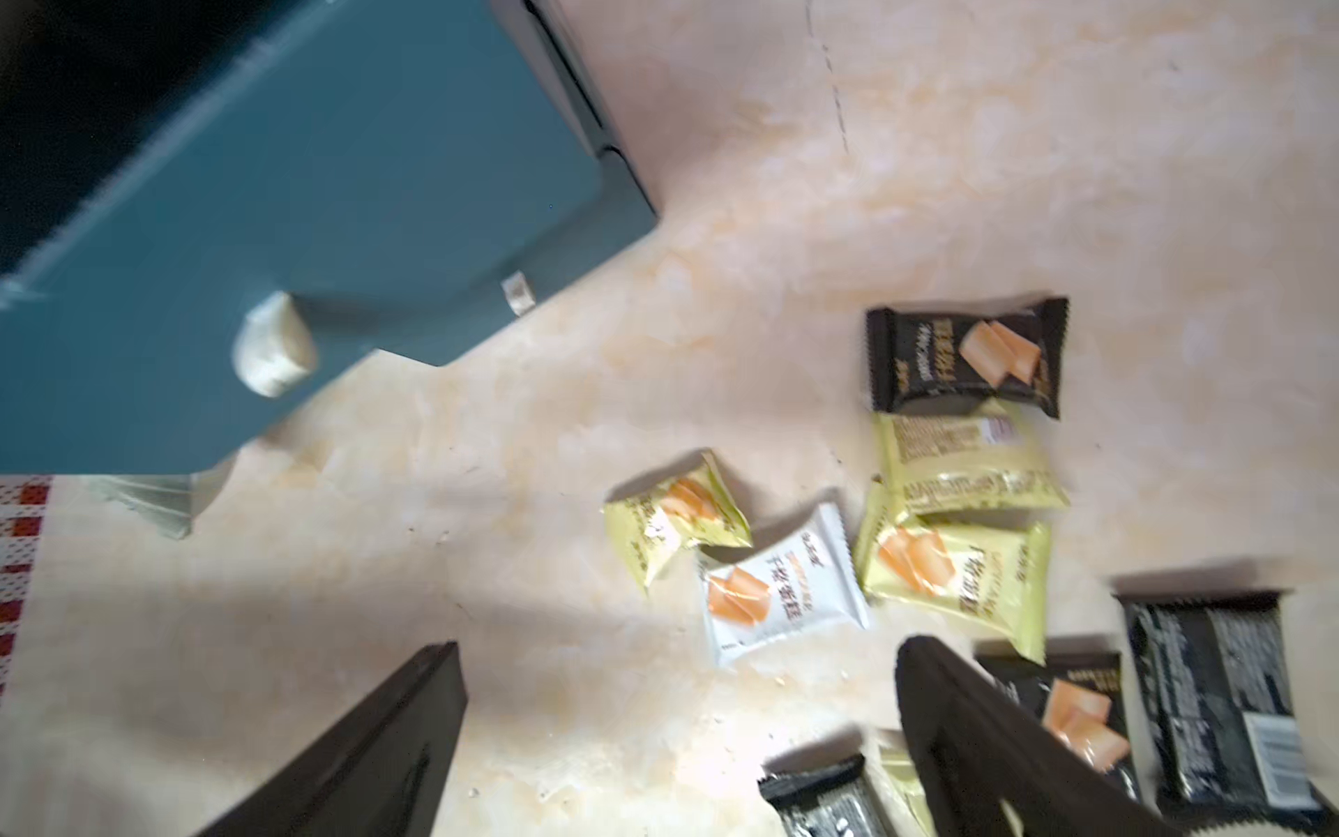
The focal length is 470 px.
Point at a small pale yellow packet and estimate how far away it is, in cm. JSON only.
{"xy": [959, 463], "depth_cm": 20.9}
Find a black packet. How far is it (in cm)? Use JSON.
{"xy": [932, 353], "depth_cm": 23.2}
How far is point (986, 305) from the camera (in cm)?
24.5
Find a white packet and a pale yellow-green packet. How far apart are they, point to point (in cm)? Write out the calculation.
White packet: at (788, 591), depth ≈ 23.4 cm
Pale yellow-green packet: at (969, 570), depth ≈ 21.4 cm
Gap across the image ≈ 7.9 cm
Depth gap = 23.4 − 21.4 = 2.0 cm
Total distance = √(gap across the image² + depth gap²) = √(7.9² + 2.0²) = 8.1 cm
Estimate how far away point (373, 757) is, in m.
0.07
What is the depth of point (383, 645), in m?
0.32
